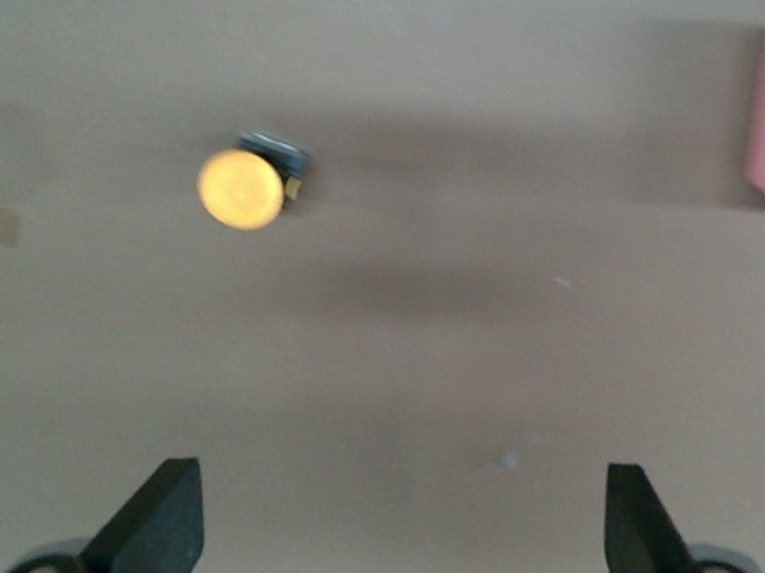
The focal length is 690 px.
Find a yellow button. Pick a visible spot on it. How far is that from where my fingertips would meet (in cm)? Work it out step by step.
Where the fingertips would meet: pixel (411, 481), depth ≈ 16.4 cm
Yellow button: pixel (241, 184), depth ≈ 34.2 cm
Ahead = object depth - fingertip depth = 34.2 - 16.4 = 17.8 cm
Right of the fingertips ≈ -9.6 cm
Down from the fingertips ≈ -8.3 cm
Straight-line distance = √(ahead² + right² + down²) = √(17.8² + (-9.6)² + (-8.3)²) = 21.9 cm
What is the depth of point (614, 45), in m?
0.41
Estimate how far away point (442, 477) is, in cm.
48.2
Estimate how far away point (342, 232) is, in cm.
43.2
